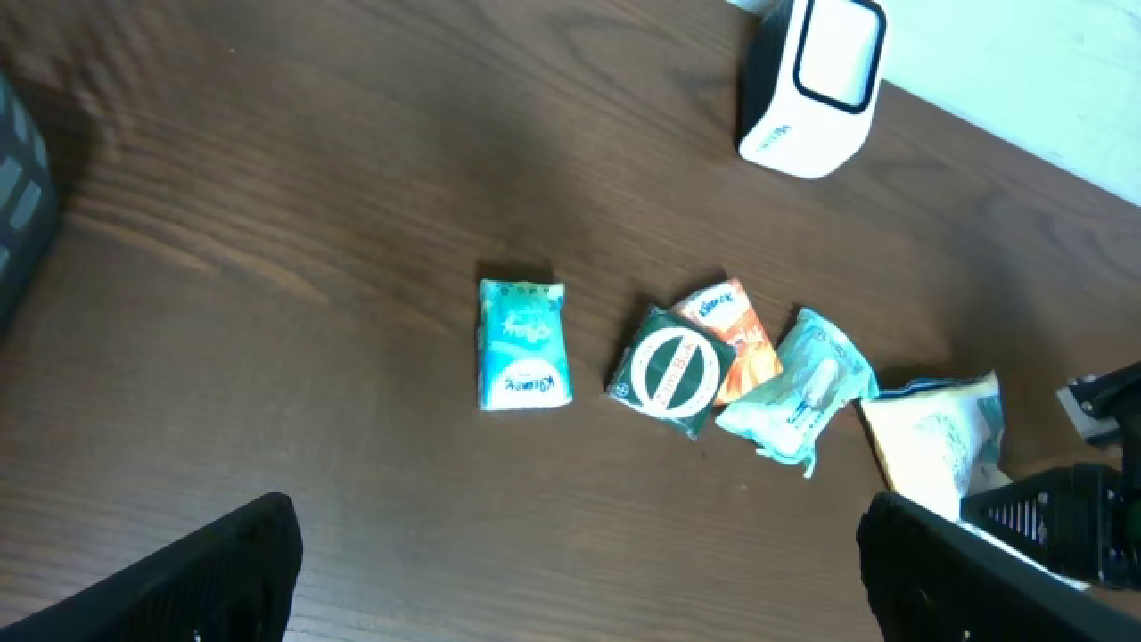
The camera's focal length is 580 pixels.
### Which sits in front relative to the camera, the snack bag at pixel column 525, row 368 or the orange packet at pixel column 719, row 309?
It looks like the snack bag is nearer.

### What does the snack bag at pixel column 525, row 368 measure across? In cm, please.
Best guess: 4.9 centimetres.

